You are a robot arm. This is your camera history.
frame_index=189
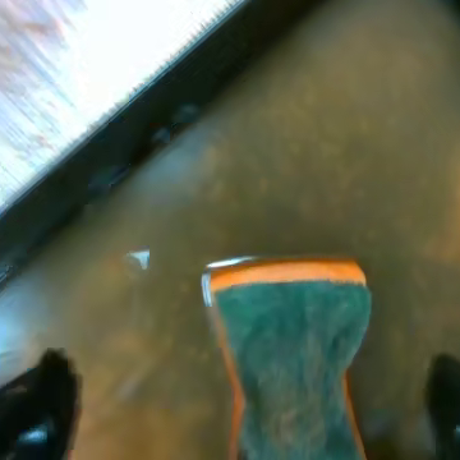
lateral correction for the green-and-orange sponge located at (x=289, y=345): Right: 1.3 cm
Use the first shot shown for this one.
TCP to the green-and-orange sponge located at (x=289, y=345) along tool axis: 3.1 cm
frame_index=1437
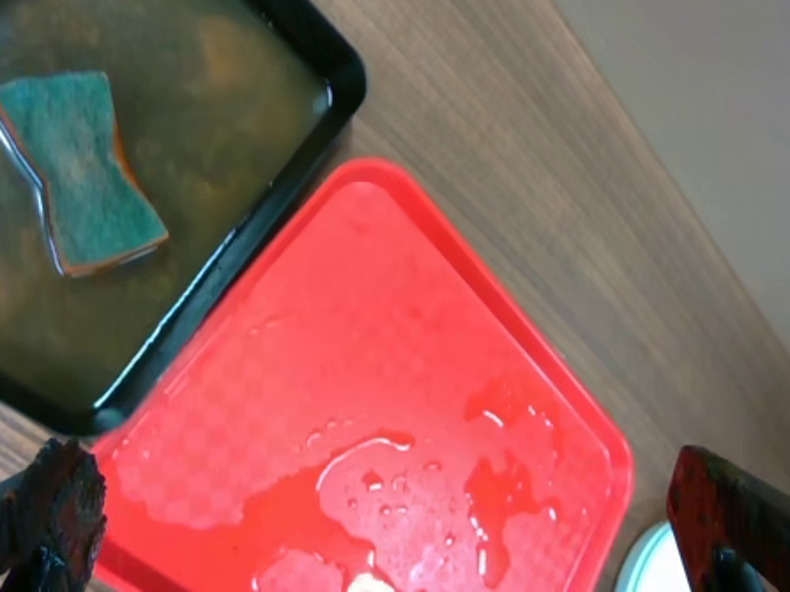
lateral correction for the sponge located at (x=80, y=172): Left
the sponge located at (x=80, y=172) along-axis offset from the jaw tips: 20.0 cm
